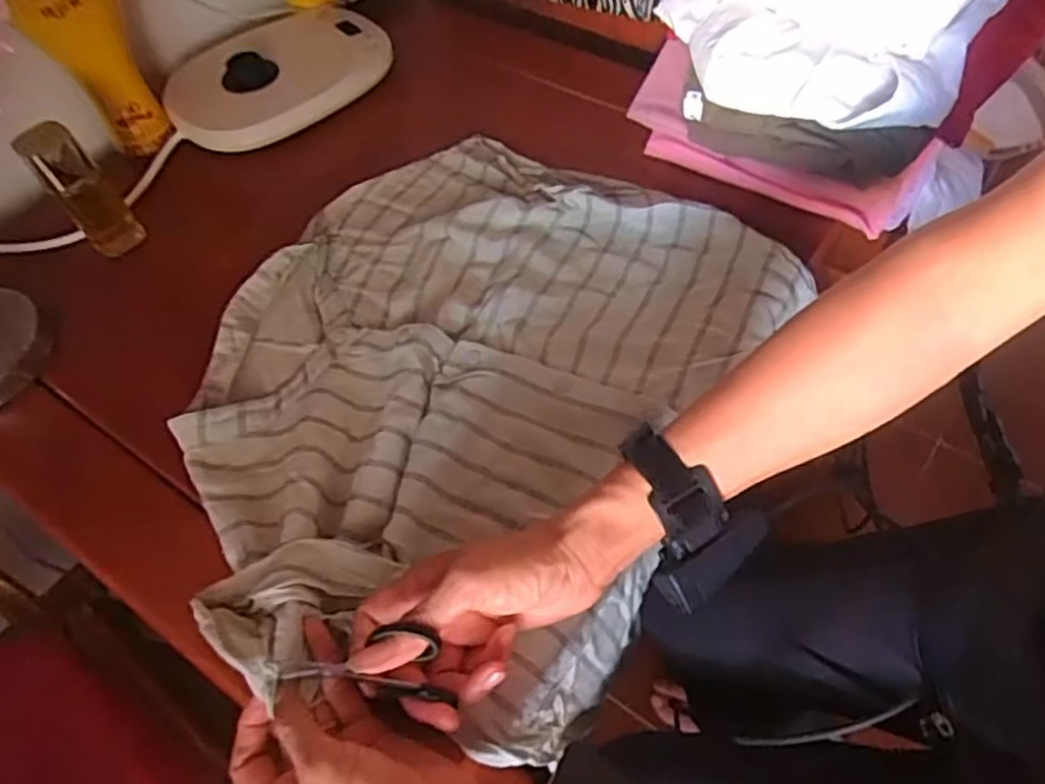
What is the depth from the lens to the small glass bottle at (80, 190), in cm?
61.4
